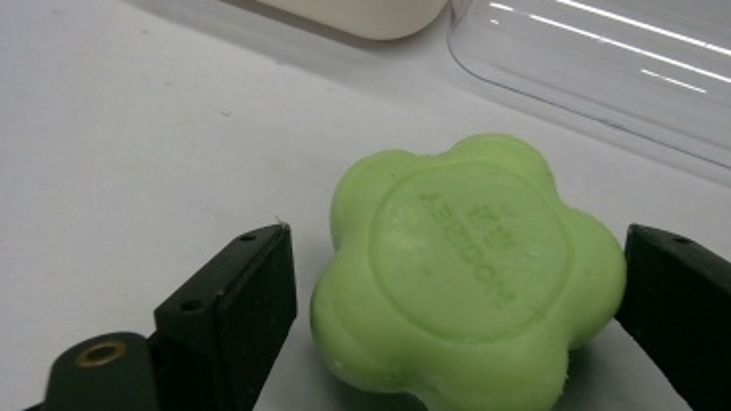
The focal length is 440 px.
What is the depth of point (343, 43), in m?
0.158
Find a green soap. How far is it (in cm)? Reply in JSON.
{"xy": [471, 293], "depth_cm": 7.9}
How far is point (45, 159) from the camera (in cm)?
13.3
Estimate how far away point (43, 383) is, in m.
0.104
